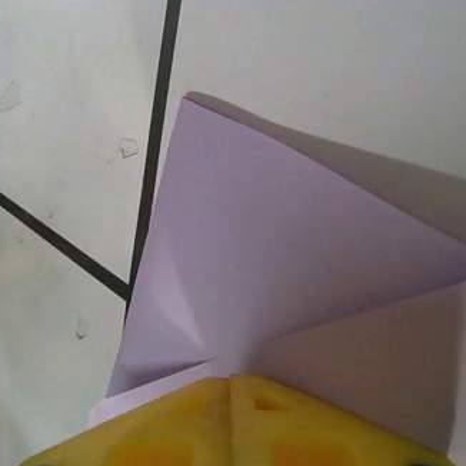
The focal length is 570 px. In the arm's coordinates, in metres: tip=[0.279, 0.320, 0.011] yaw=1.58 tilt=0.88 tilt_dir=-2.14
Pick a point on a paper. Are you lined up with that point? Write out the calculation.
Paper: at (266, 249)
Spot straight below the gripper: (249, 399)
Error right in the picture ≈ 0.006 m
Error up in the picture ≈ 0.026 m
Picture right, in the arm's axes = (cos(yaw), sin(yaw)) = (cos(1.58), sin(1.58)) = (-0.009, 1.000)
Picture up, in the arm's axes = (-sin(yaw), cos(yaw)) = (-1.000, -0.009)
Move = error right × picture right + error up × picture up = 0.006 × (-0.009, 1.000) + 0.026 × (-1.000, -0.009) = (-0.026, 0.006) m
Goal = tip + move = (0.279, 0.320) + (-0.026, 0.006) = (0.253, 0.326) m
Distance to move = √((-0.026)² + 0.006²) = 0.027 m
Lined up (within 0.02 m)? 0.027 ≥ 0.02, so no
